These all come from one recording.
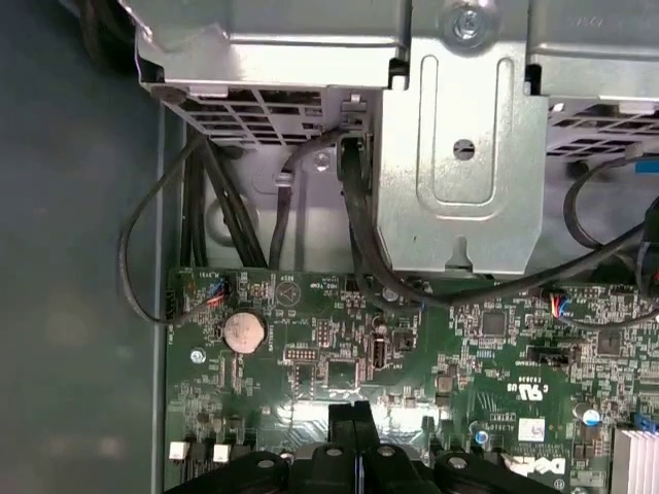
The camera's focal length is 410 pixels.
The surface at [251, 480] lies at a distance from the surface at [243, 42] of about 117 millimeters.
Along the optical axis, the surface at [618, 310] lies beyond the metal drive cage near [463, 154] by 82 millimeters.
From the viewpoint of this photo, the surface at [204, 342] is 205 millimeters away.
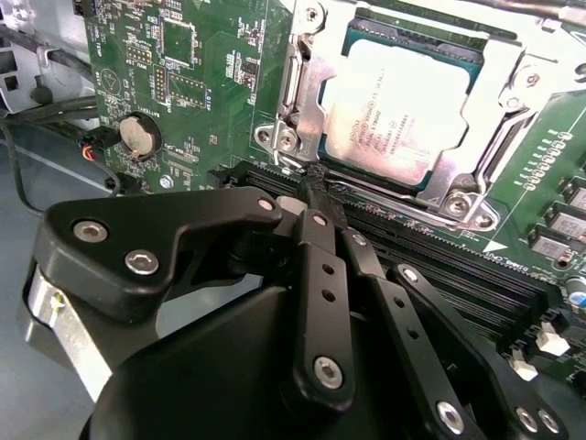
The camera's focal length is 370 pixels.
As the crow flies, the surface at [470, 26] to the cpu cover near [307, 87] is 54 millimeters.
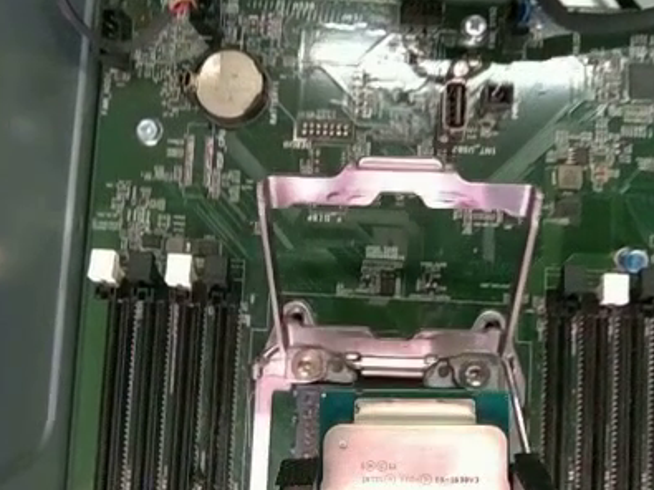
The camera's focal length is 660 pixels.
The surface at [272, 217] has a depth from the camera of 192 millimeters.
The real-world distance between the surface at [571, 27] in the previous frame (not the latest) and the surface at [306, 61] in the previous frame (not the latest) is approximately 77 millimeters.
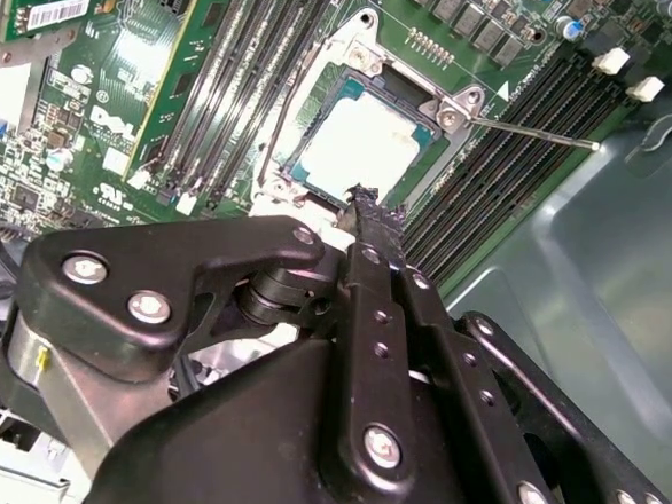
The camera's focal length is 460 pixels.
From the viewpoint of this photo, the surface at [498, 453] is 70 millimeters away.
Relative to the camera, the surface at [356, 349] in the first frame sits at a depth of 203 millimeters.
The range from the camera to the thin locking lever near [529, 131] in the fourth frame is 195 millimeters.
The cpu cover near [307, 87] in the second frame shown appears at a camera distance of 131 millimeters.
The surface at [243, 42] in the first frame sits 119 millimeters from the camera.
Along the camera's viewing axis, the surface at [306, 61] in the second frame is 127 millimeters out.
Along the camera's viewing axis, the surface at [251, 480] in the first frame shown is 94 millimeters out.
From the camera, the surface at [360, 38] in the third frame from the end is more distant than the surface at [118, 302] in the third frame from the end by 49 millimeters.
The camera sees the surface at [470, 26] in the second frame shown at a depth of 105 millimeters.
